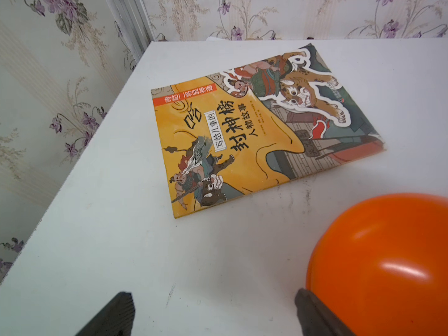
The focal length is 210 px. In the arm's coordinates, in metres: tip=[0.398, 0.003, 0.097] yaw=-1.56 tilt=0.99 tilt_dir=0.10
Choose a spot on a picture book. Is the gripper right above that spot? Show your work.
Picture book: pixel (256, 125)
Going straight down, the gripper lands at: (230, 304)
Offset right in the picture ≈ 0.039 m
Offset up in the picture ≈ 0.175 m
Picture right, in the arm's axes = (cos(yaw), sin(yaw)) = (cos(-1.56), sin(-1.56)) = (0.011, -1.000)
Picture up, in the arm's axes = (-sin(yaw), cos(yaw)) = (1.000, 0.011)
Move = offset right * picture right + offset up * picture up = 0.039 * (0.011, -1.000) + 0.175 * (1.000, 0.011) = (0.175, -0.037) m
New position = tip + move = (0.398, 0.003) + (0.175, -0.037) = (0.573, -0.034) m
Distance to move = sqrt(0.175^2 + (-0.037)^2) = 0.179 m
Lined up (within 0.02 m)? 0.179 >= 0.02, so no
